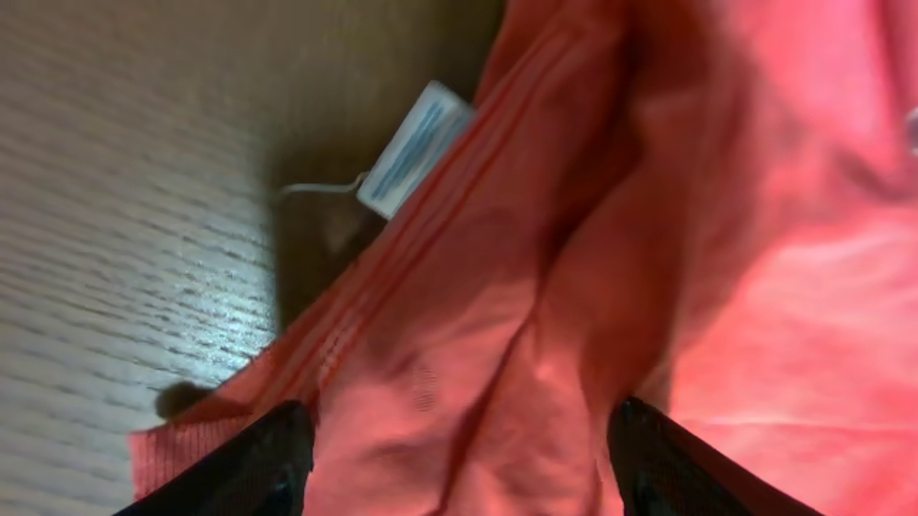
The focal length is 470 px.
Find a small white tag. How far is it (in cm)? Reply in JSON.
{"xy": [438, 119], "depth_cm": 11.2}
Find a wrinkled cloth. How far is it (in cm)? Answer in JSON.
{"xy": [649, 244], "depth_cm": 11.1}
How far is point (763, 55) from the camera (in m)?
0.115
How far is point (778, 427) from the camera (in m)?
0.149
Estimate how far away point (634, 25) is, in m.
0.113
